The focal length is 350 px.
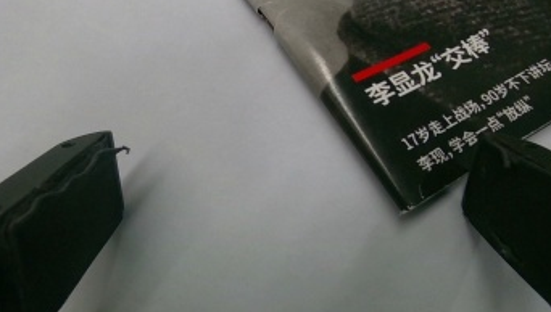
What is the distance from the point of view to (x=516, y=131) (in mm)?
114

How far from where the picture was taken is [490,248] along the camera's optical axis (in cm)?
10.3

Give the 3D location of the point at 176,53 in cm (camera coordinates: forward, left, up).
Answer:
(12.6, 3.6, 3.7)

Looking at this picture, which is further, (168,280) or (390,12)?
(390,12)

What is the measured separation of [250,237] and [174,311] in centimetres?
2.8

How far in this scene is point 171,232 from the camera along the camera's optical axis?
0.336 feet

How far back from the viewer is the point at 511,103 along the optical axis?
11.7cm

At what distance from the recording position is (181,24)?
0.13m

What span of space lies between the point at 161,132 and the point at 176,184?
0.062 ft

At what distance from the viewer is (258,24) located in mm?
131

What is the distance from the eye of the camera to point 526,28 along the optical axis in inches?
5.06

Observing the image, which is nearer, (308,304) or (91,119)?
(308,304)

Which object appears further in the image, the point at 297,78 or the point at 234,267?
the point at 297,78

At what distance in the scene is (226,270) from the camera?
0.321 ft

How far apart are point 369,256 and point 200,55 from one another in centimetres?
8.8

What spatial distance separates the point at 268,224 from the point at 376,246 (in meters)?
0.03

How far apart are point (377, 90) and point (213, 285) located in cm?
8.0

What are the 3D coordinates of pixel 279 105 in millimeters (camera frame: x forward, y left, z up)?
(118, -1, 17)

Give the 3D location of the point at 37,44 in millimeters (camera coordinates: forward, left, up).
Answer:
(126, 87, 41)

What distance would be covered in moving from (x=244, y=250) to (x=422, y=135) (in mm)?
66

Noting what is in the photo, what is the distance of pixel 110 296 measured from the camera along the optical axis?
0.10 metres
